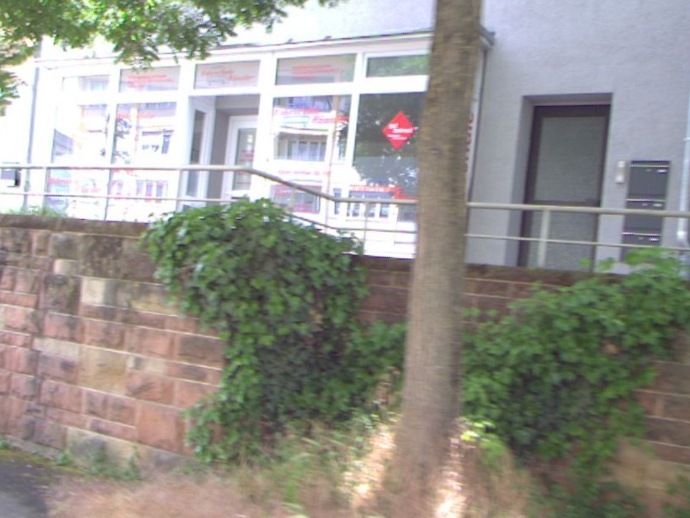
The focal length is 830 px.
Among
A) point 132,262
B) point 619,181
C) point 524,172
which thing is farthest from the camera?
point 524,172

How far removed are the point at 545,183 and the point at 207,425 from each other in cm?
572

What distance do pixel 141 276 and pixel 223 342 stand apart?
3.26ft

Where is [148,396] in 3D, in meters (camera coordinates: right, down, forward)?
(-1.43, 0.96, 6.01)

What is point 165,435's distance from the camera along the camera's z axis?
5.87 meters

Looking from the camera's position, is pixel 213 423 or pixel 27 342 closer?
pixel 213 423

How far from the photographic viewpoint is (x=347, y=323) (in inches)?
257

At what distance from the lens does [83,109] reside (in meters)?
13.4

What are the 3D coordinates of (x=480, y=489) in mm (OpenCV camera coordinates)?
(766, 1253, 4562)

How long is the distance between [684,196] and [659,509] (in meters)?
3.95

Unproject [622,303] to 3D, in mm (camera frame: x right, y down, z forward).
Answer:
(1810, 282, 5356)

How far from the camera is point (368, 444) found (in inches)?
199

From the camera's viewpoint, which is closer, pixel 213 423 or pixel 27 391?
pixel 213 423

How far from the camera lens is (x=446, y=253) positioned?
183 inches

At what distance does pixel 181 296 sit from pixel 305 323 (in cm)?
90

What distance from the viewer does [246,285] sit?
572 cm

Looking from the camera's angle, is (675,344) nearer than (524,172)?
Yes

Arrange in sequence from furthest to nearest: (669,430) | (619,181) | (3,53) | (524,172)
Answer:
1. (524,172)
2. (619,181)
3. (669,430)
4. (3,53)

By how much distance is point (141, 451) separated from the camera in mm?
6048

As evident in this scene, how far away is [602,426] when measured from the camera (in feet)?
18.1

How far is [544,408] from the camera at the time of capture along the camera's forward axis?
18.4 ft

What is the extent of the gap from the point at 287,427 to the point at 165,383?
0.93m

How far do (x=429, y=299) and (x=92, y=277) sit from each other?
311cm
